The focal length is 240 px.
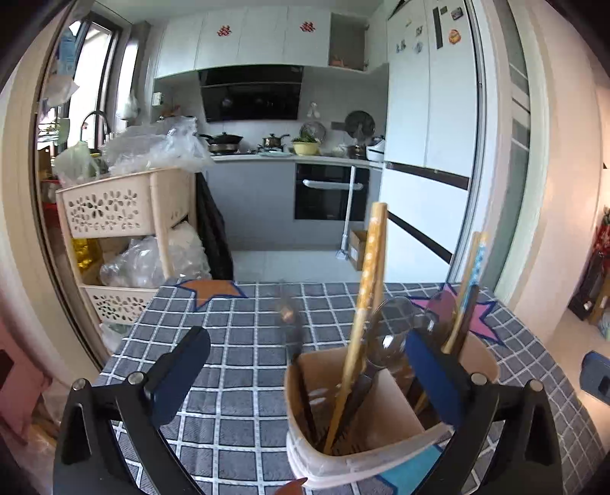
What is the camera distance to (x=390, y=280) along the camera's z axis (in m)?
1.25

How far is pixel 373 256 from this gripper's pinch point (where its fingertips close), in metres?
0.07

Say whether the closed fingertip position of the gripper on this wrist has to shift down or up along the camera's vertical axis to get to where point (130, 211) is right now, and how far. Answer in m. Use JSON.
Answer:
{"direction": "up", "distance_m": 0.148}

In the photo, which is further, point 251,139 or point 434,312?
point 251,139

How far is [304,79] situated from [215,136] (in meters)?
1.02

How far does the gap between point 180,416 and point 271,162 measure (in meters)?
1.71

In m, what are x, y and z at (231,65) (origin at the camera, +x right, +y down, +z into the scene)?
(-0.616, -1.580, 1.339)

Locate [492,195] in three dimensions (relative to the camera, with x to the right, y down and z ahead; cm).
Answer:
(42.3, -15.0, 40.1)

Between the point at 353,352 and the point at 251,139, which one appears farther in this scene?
the point at 251,139

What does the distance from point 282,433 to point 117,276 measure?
564mm

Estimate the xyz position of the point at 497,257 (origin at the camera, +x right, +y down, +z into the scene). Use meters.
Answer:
(0.551, -0.009, 0.521)

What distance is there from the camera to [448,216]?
757 millimetres

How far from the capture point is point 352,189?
5.758ft

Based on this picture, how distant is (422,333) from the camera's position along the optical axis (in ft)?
0.32

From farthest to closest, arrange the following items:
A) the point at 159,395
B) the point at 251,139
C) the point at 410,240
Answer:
the point at 251,139 → the point at 410,240 → the point at 159,395

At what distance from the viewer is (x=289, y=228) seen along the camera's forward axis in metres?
1.89

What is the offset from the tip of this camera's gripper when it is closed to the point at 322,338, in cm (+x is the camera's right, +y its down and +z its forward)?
(2.2, 8.2, 20.7)

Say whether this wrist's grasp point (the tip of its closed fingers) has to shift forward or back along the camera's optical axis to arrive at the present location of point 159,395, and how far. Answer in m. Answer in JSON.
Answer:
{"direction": "back", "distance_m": 0.073}

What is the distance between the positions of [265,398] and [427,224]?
92.3 centimetres

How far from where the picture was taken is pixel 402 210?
110.9cm

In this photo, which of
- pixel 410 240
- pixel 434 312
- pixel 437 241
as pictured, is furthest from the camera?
pixel 410 240

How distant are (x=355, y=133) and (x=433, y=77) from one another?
1498 millimetres

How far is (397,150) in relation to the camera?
3.643 feet

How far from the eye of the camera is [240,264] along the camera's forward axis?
172.7cm

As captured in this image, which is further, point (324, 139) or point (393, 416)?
point (324, 139)

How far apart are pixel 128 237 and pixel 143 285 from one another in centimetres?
13.2

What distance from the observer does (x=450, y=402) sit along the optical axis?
6.0cm
